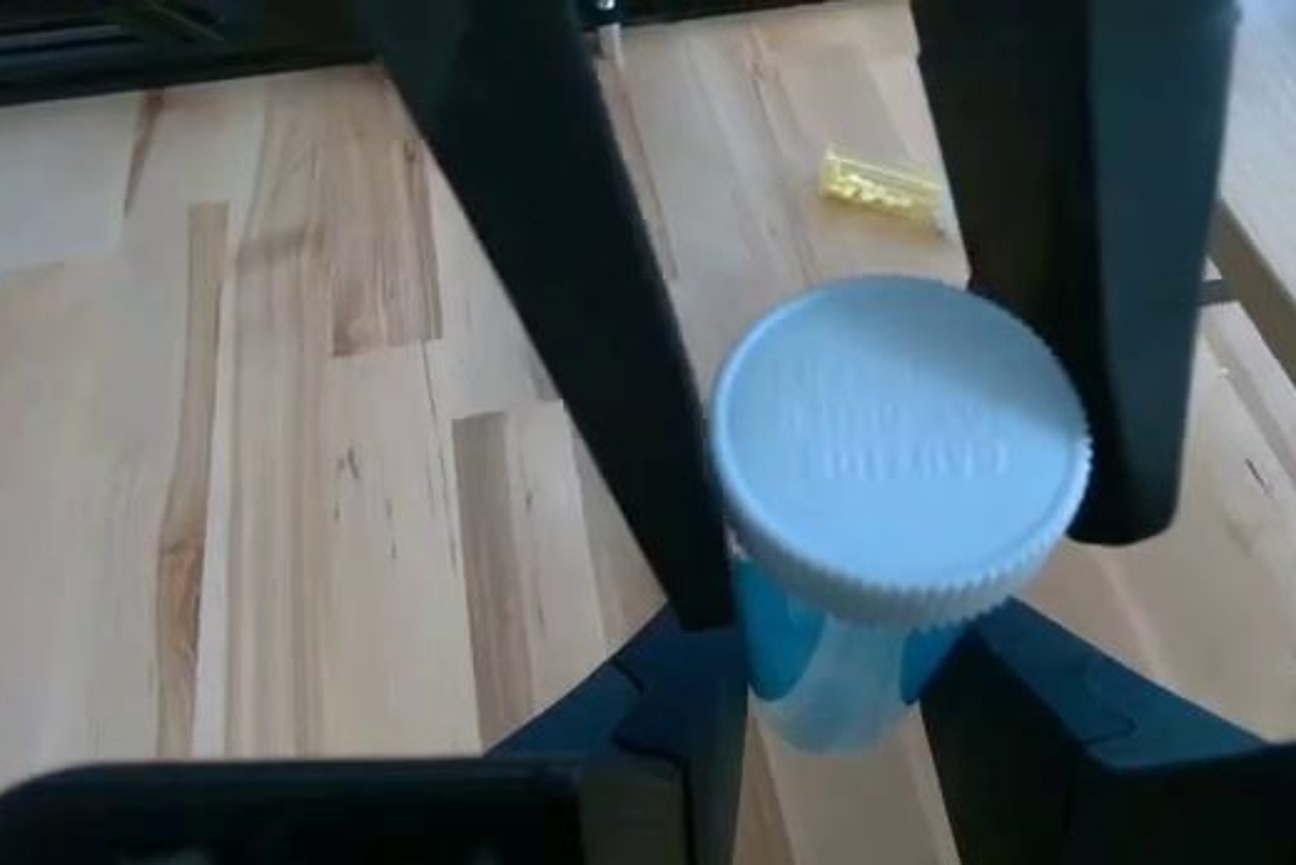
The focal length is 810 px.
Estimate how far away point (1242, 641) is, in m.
0.282
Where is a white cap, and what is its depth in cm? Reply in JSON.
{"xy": [900, 444], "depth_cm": 5.5}
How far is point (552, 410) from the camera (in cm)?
31.3
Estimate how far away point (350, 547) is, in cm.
28.4
